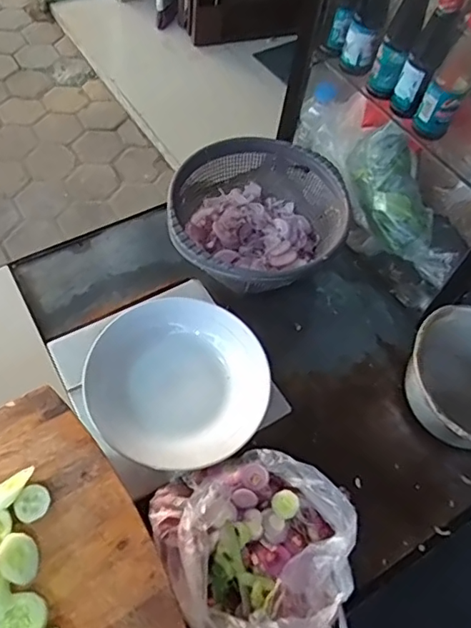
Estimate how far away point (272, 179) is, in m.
0.746
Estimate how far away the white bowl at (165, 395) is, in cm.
68.3
